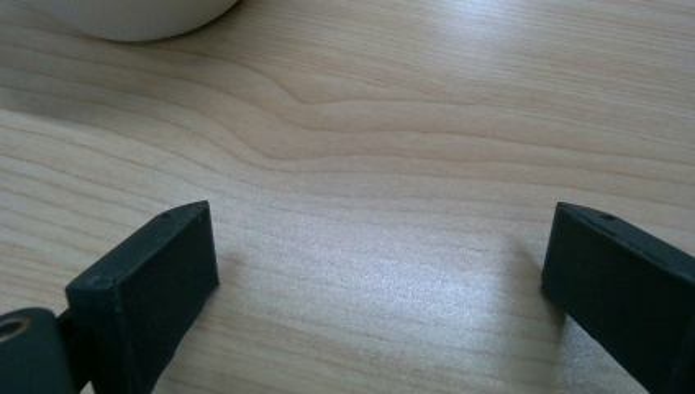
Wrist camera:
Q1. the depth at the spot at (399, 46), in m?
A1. about 0.140m

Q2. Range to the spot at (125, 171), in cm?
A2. about 11.5cm

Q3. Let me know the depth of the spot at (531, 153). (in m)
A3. about 0.118m

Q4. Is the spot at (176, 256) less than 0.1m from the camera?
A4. yep

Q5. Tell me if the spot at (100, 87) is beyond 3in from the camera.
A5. yep

